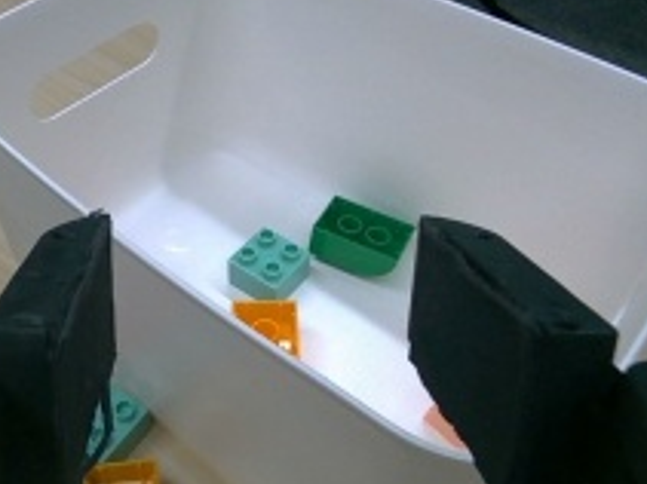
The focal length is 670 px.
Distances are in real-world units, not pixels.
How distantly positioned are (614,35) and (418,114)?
1.64 m

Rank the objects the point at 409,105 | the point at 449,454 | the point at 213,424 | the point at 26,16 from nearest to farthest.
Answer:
1. the point at 449,454
2. the point at 213,424
3. the point at 26,16
4. the point at 409,105

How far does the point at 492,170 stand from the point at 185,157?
18.3 centimetres

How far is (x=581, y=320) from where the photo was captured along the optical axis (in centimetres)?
7.7

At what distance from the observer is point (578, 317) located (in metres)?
0.08

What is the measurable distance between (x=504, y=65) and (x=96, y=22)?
18.5cm

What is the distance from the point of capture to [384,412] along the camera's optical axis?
0.32 meters

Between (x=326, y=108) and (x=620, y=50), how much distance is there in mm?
1570

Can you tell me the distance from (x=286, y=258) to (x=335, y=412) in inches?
7.14

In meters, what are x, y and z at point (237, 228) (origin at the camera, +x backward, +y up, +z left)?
(-0.388, 0.008, 0.051)

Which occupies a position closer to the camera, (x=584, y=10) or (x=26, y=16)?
(x=26, y=16)

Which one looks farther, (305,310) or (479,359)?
(305,310)

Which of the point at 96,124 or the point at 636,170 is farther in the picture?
the point at 96,124

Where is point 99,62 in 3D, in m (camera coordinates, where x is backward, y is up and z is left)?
(-0.490, 0.139, 0.172)

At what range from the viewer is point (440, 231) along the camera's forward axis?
3.79 inches

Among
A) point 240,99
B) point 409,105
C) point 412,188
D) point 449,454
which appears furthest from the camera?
point 240,99

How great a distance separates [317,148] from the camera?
386 mm

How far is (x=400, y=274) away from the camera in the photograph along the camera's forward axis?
1.225 feet

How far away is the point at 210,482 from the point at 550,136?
0.21 meters

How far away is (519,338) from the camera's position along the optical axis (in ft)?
0.25

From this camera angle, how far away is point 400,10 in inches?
12.09

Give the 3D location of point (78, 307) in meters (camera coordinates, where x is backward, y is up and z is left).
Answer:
(-0.073, -0.008, 0.028)

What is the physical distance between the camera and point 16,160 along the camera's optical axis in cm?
20.7
